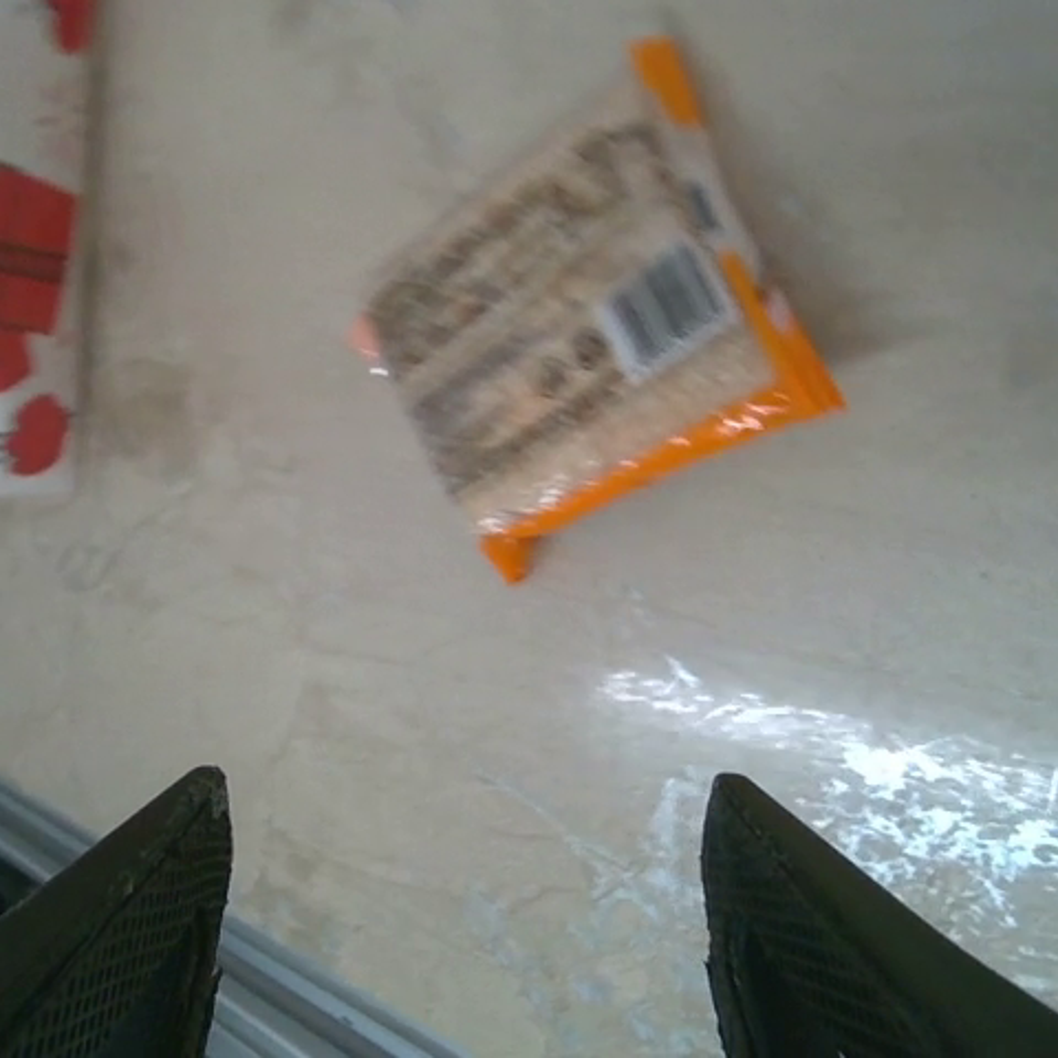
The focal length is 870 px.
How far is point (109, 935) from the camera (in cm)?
6.8
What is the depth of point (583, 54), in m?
0.174
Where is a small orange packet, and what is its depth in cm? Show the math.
Location: (583, 336)
Endpoints: (504, 175), (666, 476)
Span in pixels = √((666 - 504)² + (476 - 175)²) = 342 px
Physical span ≈ 7.0 cm
Distance from the camera = focal length × physical span / span in pixels = 870 × 7.0 / 342 = 17.8 cm
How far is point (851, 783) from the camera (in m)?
0.171
